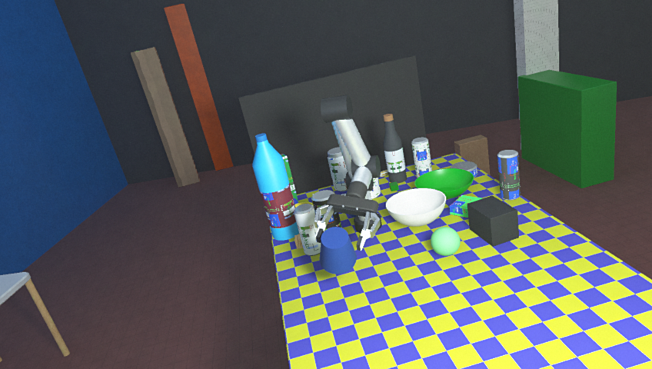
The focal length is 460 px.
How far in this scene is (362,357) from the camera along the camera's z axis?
0.859m

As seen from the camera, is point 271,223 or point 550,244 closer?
point 550,244

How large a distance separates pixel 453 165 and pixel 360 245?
2.100 feet

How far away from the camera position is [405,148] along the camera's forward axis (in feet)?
6.620

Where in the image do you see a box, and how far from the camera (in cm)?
(493, 221), 107.5 cm

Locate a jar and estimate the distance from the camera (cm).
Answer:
[337, 169], 155.5 cm

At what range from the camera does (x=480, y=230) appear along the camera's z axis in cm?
113.3

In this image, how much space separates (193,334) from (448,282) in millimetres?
1534

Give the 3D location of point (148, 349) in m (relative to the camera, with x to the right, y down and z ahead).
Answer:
(-0.816, 0.760, 2.126)

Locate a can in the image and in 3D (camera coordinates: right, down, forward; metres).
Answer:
(421, 156), at (0.312, -0.091, 1.503)

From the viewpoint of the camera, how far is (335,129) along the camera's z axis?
3.696ft

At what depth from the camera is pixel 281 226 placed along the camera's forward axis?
133.4 cm

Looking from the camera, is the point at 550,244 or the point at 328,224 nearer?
the point at 550,244

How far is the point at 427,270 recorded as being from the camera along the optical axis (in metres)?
1.066

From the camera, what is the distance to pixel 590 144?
2.564 meters

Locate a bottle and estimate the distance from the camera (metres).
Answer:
(394, 152), 1.515 metres

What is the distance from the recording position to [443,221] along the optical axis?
4.128ft

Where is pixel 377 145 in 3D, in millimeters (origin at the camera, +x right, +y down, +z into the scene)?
(224, -167, 1990)

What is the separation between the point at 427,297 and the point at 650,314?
0.392 meters

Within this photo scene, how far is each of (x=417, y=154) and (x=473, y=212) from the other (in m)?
0.404

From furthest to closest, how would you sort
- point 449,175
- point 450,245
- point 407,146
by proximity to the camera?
point 407,146 → point 449,175 → point 450,245
